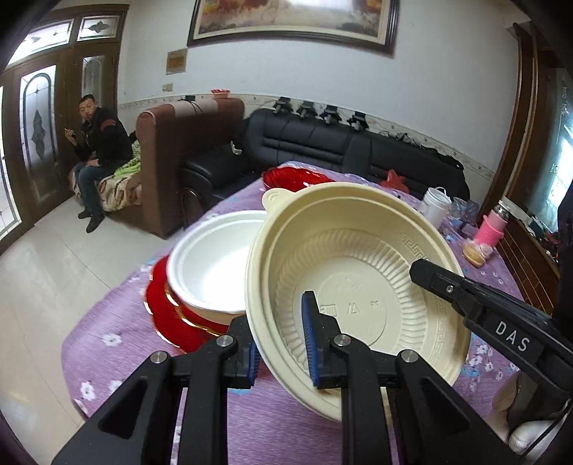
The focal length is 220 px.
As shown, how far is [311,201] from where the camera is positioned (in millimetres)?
124

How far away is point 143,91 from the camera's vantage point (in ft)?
5.881

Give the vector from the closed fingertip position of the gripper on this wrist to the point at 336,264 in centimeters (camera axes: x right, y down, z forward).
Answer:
(3.5, -1.9, 1.3)

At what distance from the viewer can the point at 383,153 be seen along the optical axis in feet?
4.391

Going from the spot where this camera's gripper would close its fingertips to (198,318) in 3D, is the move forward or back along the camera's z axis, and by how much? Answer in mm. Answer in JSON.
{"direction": "forward", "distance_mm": 54}

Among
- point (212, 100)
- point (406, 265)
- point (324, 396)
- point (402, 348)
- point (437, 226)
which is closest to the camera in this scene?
point (324, 396)

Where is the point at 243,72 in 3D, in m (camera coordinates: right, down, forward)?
(-0.364, -1.469, 1.483)

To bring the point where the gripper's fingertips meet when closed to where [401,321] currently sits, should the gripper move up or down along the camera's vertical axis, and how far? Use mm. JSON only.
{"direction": "down", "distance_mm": 22}

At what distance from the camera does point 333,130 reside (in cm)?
139.0

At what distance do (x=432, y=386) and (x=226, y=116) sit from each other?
1801 mm

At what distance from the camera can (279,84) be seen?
1480 millimetres

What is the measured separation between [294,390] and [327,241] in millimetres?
96

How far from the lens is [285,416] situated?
0.171 metres

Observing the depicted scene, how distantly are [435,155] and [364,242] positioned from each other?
5.592 feet

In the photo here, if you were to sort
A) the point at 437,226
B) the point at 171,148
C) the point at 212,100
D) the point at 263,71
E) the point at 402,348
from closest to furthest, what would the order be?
1. the point at 402,348
2. the point at 437,226
3. the point at 171,148
4. the point at 212,100
5. the point at 263,71

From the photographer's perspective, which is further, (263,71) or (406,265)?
(263,71)

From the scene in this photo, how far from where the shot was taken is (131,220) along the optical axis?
4.882 ft

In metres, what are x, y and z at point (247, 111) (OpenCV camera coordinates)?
(-0.332, -1.140, 1.676)

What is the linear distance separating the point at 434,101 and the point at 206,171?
5.768 feet

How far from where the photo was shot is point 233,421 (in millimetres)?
157

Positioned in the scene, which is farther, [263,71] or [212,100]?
[263,71]

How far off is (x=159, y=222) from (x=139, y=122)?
690mm

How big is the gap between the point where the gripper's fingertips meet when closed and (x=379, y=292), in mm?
67

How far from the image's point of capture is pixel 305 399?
6.1cm

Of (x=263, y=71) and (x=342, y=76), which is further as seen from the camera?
(x=263, y=71)

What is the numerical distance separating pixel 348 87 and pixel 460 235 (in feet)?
4.596

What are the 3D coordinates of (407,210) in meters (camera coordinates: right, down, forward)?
(0.085, -0.021, 0.135)
